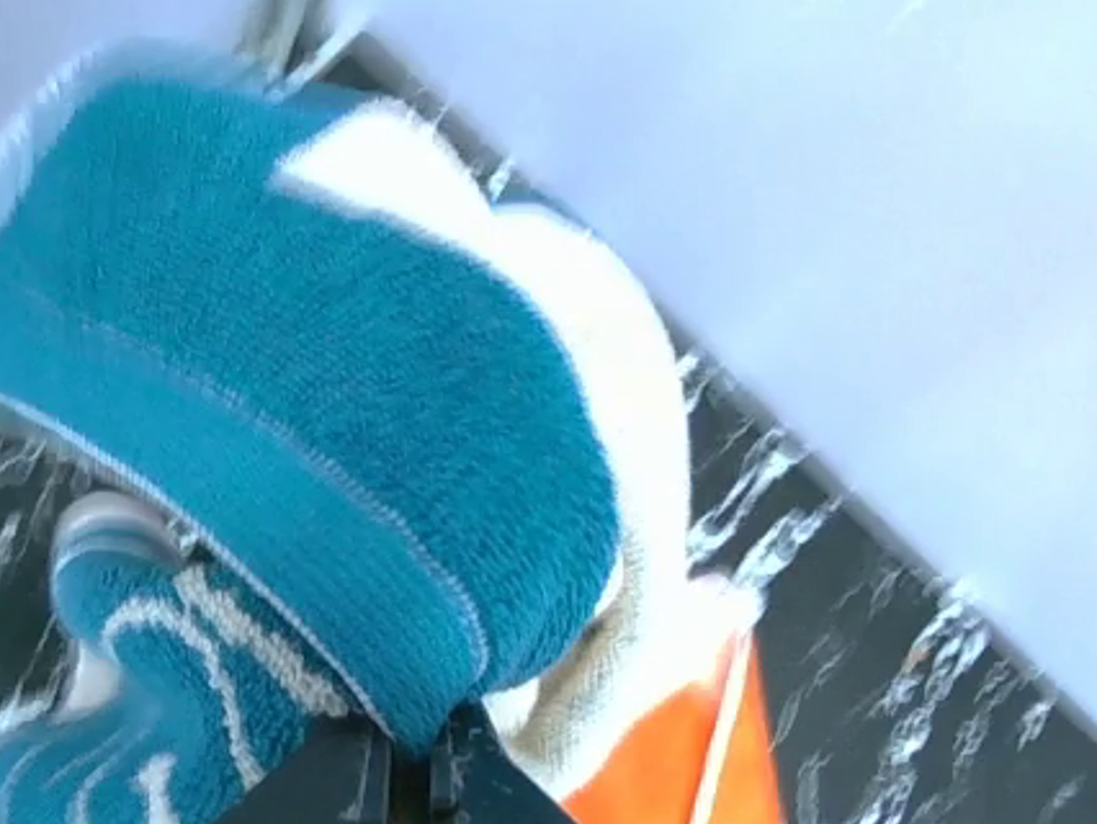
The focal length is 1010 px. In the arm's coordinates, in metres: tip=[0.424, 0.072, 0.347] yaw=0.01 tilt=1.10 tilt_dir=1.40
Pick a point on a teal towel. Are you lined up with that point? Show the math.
Teal towel: pixel (297, 457)
Going straight down, the gripper lands at: (180, 744)
Offset right in the image ≈ -0.027 m (as if seen from straight overhead; perspective puts the point's pixel right of the landing spot)
Offset up in the image ≈ 0.023 m
Image right, in the arm's axes = (cos(yaw), sin(yaw)) = (cos(0.01), sin(0.01)) = (1.000, 0.010)
Image up, in the arm's axes = (-sin(yaw), cos(yaw)) = (-0.010, 1.000)
Move = offset right · image right + offset up · image up = -0.027 · (1.000, 0.010) + 0.023 · (-0.010, 1.000) = (-0.027, 0.023) m
Goal = tip + move = (0.424, 0.072) + (-0.027, 0.023) = (0.397, 0.095) m
Distance to move = √((-0.027)² + 0.023²) = 0.035 m
Lined up (within 0.02 m)? 0.035 ≥ 0.02, so no
